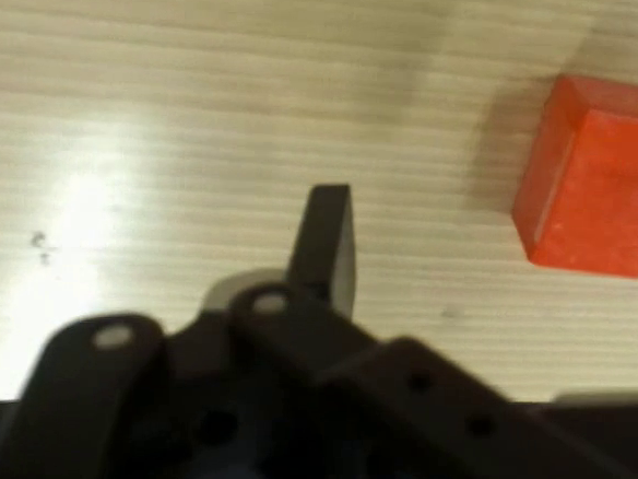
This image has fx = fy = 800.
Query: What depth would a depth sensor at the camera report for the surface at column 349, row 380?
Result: 90 millimeters
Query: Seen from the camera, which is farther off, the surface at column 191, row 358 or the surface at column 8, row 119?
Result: The surface at column 8, row 119
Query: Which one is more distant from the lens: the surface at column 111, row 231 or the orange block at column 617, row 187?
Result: The surface at column 111, row 231
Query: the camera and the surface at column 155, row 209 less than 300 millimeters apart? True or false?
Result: True
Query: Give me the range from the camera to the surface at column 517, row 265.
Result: 207 millimeters
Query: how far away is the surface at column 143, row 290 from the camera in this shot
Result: 218 millimeters
